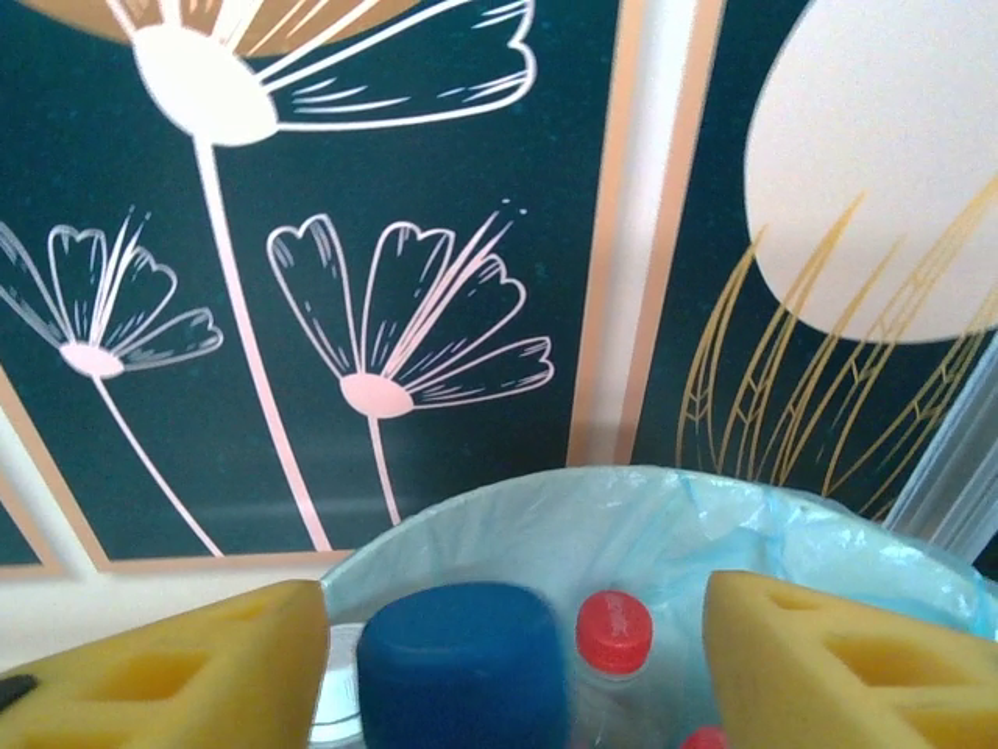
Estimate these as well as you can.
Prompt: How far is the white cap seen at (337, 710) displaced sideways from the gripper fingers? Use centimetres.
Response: left by 4.6

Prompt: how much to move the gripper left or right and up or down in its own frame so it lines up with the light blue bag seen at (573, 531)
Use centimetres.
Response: right by 2.7 / down by 9.3

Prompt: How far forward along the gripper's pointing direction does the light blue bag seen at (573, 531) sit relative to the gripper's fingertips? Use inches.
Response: 5.0

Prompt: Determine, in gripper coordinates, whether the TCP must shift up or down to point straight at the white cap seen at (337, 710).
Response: down

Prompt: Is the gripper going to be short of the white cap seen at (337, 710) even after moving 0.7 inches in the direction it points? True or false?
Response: True.

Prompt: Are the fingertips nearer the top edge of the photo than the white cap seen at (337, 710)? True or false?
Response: True.

